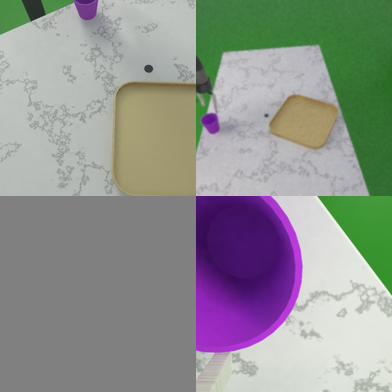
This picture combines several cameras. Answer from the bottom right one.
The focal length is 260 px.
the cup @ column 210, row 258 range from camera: 18.6 centimeters.
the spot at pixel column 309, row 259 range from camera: 19.1 centimeters.
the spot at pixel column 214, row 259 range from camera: 18.9 centimeters.
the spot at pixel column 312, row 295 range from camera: 20.0 centimeters.
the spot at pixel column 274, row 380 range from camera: 22.4 centimeters.
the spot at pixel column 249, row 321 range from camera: 13.8 centimeters.
